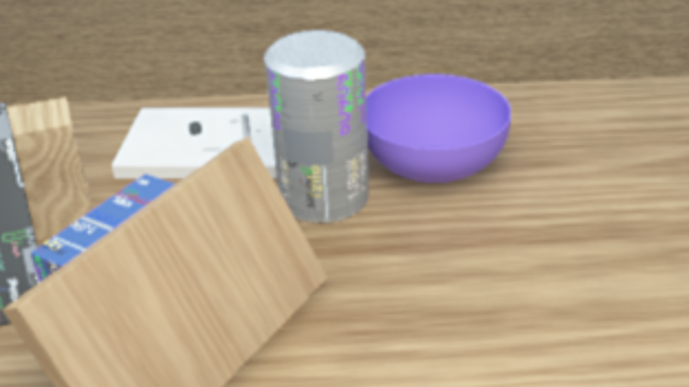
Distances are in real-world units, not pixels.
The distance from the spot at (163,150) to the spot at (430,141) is 20.9 cm.
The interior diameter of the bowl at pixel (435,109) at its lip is 11.1 cm.
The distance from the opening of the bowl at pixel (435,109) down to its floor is 4.7 cm.
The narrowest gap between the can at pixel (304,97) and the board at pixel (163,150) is 1.5 cm.
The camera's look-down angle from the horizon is 35°.
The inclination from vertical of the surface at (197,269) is 29°.
